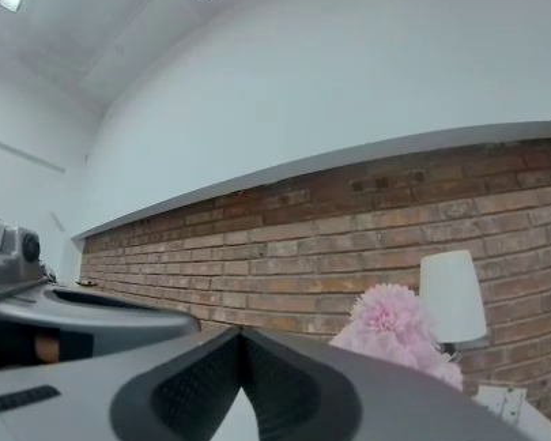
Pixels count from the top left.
Input: Which is closer to the camera if you compare the surface at [178, 57] and the surface at [128, 178]? Answer in a sentence.
Output: Of the surface at [178, 57] and the surface at [128, 178], nearest the camera position is the surface at [128, 178].
Input: Which is closer to the camera if you compare the surface at [278, 121] and the surface at [135, 240]? Answer in a sentence.
Output: Of the surface at [278, 121] and the surface at [135, 240], nearest the camera position is the surface at [278, 121].
Input: Which is closer to the camera if you compare the surface at [138, 67] and the surface at [306, 135]? Answer in a sentence.
Output: Of the surface at [138, 67] and the surface at [306, 135], nearest the camera position is the surface at [306, 135].
Input: Does the surface at [414, 147] sit beyond the 100 centimetres mark from the camera? Write 1 for yes and 0 for no.
Output: 0
Input: I need the actual distance from the surface at [138, 67] to the surface at [306, 135], not the on-screen one. Answer in a sentence.
Output: The actual distance between the surface at [138, 67] and the surface at [306, 135] is close to 221.8 centimetres.
